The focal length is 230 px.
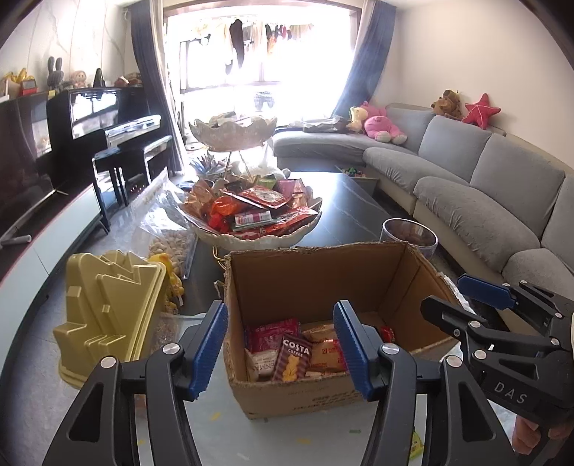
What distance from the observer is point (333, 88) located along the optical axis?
314.6 centimetres

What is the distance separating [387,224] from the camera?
35.3 centimetres

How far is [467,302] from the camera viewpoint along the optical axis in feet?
1.163

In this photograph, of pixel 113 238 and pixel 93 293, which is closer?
pixel 93 293

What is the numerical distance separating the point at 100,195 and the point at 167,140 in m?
1.022

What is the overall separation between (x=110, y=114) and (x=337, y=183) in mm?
2019

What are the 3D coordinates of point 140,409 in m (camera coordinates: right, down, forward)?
(-0.179, 0.214, 0.173)

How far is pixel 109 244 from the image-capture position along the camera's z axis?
3.894 ft

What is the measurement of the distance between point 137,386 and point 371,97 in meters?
3.017

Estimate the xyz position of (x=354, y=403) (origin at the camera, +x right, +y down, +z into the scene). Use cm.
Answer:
(8.9, 21.8, 22.5)

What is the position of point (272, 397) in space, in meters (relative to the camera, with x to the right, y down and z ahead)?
(-0.010, 0.128, 0.144)

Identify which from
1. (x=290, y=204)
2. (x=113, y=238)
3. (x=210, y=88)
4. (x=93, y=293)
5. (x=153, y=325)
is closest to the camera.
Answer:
(x=93, y=293)

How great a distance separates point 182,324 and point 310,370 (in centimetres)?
21.1

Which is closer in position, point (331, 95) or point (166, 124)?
point (166, 124)

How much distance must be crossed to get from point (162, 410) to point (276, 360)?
222mm

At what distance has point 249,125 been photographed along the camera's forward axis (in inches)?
15.37

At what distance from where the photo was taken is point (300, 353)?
10.04 inches

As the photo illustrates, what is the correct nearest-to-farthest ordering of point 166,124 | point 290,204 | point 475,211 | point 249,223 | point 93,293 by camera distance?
point 93,293 → point 249,223 → point 290,204 → point 475,211 → point 166,124

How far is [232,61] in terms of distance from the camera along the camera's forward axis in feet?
7.939

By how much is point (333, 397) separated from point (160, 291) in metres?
0.240

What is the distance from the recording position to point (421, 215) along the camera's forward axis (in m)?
1.151

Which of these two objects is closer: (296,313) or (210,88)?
(296,313)

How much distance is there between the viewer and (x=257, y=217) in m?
0.407
